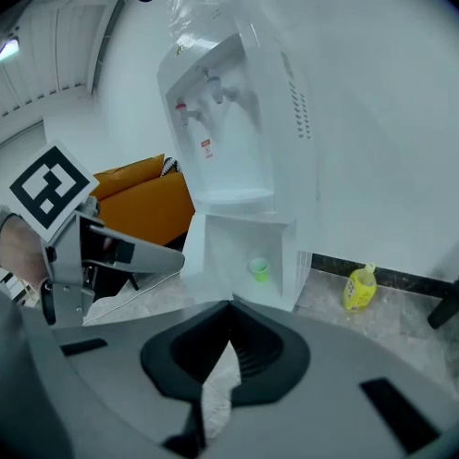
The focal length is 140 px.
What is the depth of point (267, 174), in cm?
24.3
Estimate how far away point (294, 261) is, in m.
0.325
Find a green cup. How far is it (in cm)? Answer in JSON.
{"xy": [259, 266], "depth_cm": 51.9}
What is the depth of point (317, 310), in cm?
43.1
